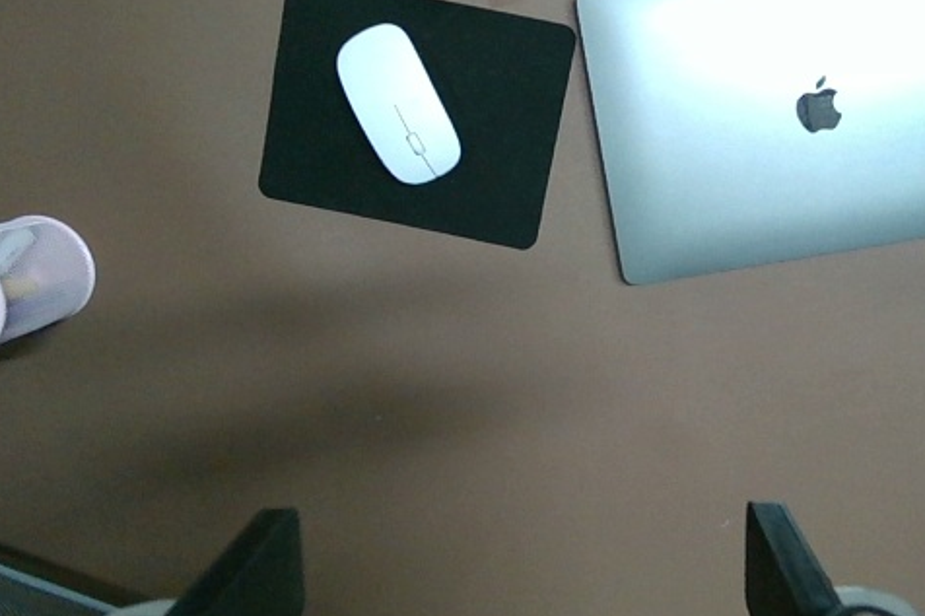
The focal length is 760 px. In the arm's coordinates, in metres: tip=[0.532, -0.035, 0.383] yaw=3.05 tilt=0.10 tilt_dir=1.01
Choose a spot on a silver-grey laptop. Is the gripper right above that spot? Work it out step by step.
Silver-grey laptop: pixel (822, 105)
Going straight down, the gripper lands at: (585, 229)
Gap right in the image ≈ 0.167 m
Gap up in the image ≈ 0.086 m
Image right, in the arm's axes = (cos(yaw), sin(yaw)) = (cos(3.05), sin(3.05)) = (-0.996, 0.091)
Image up, in the arm's axes = (-sin(yaw), cos(yaw)) = (-0.091, -0.996)
Move = gap right × image right + gap up × image up = 0.167 × (-0.996, 0.091) + 0.086 × (-0.091, -0.996) = (-0.174, -0.070) m
Goal = tip + move = (0.532, -0.035) + (-0.174, -0.070) = (0.358, -0.105) m
Distance to move = √((-0.174)² + (-0.070)²) = 0.188 m
Lined up (within 0.02 m)? 0.188 ≥ 0.02, so no
